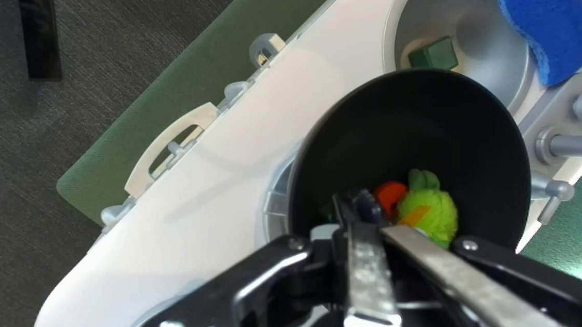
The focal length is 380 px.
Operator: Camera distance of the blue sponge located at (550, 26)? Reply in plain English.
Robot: The blue sponge located at (550, 26) sits about 34.2 cm away.
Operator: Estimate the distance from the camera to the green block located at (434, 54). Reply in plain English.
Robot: The green block located at (434, 54) sits about 37.6 cm away.
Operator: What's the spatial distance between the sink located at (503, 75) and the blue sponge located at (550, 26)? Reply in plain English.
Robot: Estimated: 5.5 cm.
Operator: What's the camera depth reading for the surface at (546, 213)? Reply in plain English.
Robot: Its depth is about 32.3 cm.
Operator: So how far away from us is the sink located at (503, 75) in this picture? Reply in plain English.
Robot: Maybe 37.7 cm.
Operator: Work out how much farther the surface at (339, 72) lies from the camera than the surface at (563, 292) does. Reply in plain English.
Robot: My estimate is 21.0 cm.
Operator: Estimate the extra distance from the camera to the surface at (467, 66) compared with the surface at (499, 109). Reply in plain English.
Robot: It's 19.4 cm deeper.
